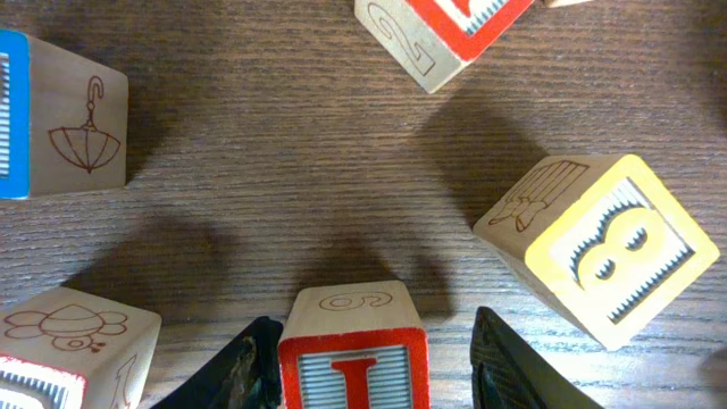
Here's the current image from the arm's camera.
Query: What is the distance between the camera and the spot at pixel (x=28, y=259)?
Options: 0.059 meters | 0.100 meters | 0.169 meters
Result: 0.100 meters
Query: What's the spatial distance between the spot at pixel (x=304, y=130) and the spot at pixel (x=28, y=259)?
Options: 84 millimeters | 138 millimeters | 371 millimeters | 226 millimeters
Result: 84 millimeters
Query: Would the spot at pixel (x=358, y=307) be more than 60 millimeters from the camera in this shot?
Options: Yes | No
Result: Yes
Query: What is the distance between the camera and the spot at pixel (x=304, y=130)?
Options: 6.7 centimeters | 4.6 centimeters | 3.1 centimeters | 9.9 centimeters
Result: 9.9 centimeters
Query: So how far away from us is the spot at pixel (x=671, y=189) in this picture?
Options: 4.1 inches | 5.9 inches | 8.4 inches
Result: 4.1 inches
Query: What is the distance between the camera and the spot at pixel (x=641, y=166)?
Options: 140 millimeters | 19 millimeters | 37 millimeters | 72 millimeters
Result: 72 millimeters
